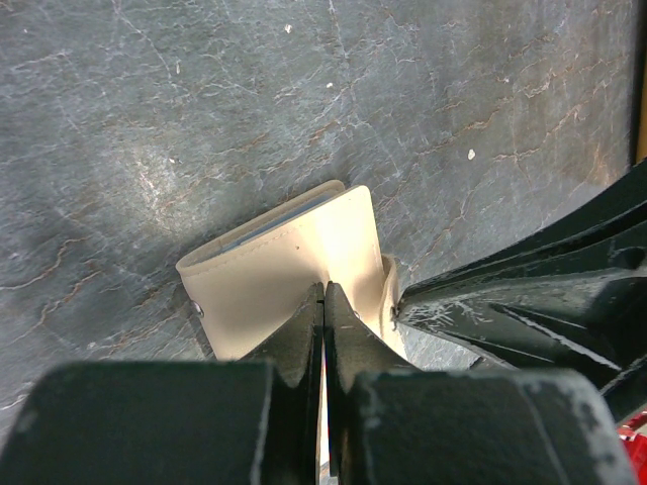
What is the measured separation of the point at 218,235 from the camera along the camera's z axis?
0.138m

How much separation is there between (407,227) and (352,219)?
0.060 m

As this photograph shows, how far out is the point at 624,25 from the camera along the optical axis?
0.357 m

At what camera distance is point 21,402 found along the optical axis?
4.31 inches

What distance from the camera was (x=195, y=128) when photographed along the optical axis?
12.6 centimetres

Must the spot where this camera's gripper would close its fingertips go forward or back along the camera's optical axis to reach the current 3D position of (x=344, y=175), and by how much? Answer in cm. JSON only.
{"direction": "forward", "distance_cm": 2.2}

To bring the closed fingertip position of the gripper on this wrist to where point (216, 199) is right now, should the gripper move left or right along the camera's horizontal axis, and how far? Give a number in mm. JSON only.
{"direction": "left", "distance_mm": 37}

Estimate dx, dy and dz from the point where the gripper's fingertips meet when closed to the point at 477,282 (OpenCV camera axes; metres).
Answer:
(0.058, -0.005, 0.000)

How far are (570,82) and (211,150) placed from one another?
0.988ft

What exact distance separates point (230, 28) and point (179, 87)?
27 millimetres

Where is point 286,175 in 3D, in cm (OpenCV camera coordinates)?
(-1.6, -2.6, 15.2)

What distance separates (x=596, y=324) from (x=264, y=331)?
0.124m

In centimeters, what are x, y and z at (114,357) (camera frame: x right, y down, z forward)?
(-6.7, 3.6, 12.3)

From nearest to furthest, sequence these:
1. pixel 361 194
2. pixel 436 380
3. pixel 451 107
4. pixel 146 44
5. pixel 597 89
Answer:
pixel 436 380 → pixel 146 44 → pixel 361 194 → pixel 451 107 → pixel 597 89

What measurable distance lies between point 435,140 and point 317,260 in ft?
0.341

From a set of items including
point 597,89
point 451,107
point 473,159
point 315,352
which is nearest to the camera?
point 315,352

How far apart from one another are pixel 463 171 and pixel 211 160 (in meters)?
0.154

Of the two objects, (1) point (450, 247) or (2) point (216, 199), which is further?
(1) point (450, 247)

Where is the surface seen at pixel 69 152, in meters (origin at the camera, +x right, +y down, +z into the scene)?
(-0.070, -0.025, 0.106)

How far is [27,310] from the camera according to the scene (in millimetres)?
106

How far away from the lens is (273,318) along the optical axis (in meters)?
0.142

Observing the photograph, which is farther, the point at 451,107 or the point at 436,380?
the point at 451,107

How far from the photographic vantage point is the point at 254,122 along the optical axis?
0.139 metres

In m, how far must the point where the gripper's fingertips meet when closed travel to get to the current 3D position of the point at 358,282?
0.021

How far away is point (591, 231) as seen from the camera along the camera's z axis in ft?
0.459

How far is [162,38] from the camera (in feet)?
0.377
